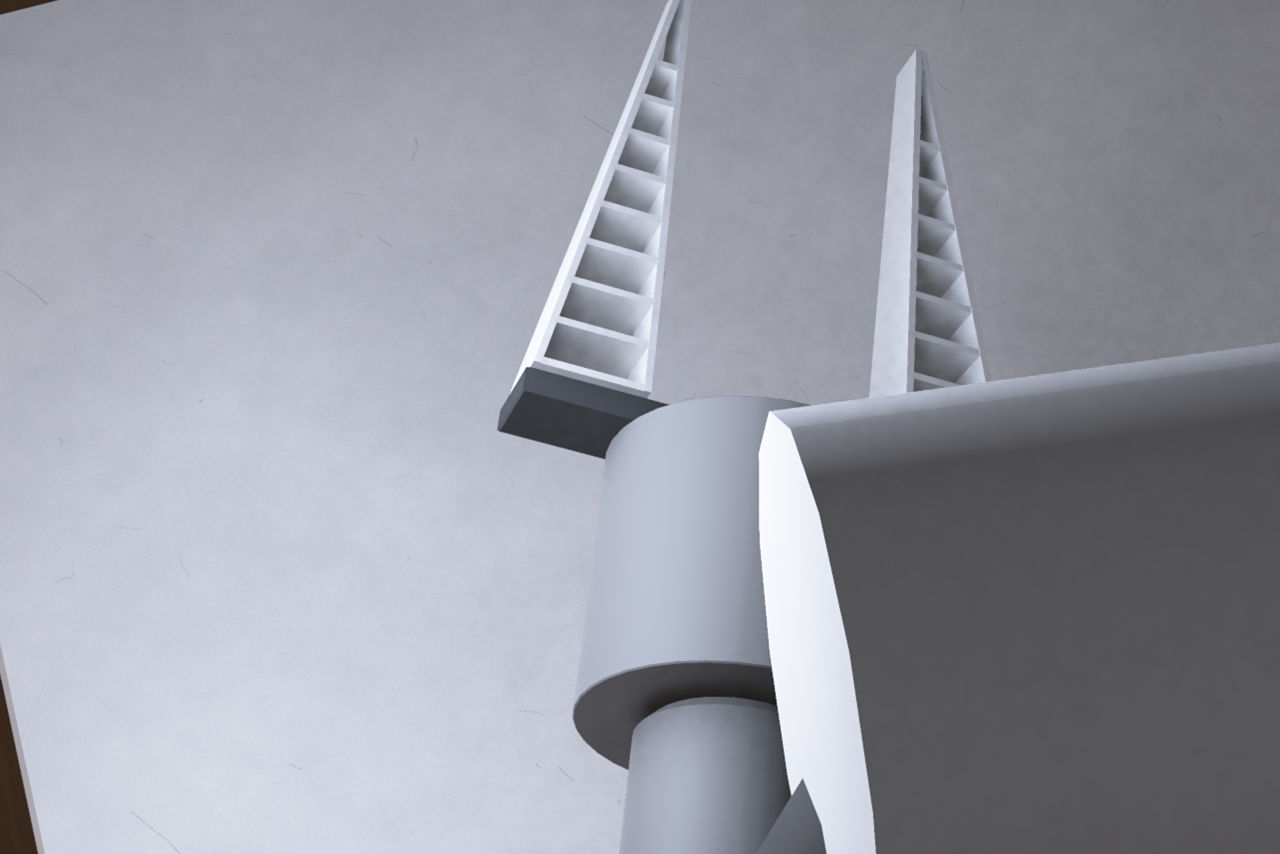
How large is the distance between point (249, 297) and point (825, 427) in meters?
0.444

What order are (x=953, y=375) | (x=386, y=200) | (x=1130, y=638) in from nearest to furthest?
1. (x=1130, y=638)
2. (x=953, y=375)
3. (x=386, y=200)

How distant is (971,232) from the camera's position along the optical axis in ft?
2.454

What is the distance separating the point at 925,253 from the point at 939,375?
0.034m

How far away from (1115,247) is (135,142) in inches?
12.53

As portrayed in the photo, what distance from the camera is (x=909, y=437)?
0.318 m

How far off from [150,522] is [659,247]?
9.49 inches

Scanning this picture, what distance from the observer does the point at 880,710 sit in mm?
294

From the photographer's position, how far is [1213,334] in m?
0.727

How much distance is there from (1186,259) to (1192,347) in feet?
0.109

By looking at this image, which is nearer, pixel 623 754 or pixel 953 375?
pixel 623 754

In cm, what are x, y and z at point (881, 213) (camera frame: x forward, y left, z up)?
(75.2, -7.7, 6.8)

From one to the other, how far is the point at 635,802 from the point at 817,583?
15.8 centimetres

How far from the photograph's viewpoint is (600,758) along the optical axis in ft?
2.150

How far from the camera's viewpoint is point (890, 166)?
0.574m

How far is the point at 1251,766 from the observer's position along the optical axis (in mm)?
297

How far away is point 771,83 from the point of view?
780mm

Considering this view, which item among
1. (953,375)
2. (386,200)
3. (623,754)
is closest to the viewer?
(623,754)

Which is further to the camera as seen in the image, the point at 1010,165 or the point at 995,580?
the point at 1010,165

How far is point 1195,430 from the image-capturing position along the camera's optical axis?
12.37 inches

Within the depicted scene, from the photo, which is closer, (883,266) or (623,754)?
(623,754)

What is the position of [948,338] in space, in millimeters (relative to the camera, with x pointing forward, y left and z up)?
(550, -72, 21)

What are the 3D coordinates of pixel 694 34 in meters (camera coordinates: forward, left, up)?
(0.792, -0.018, 0.132)
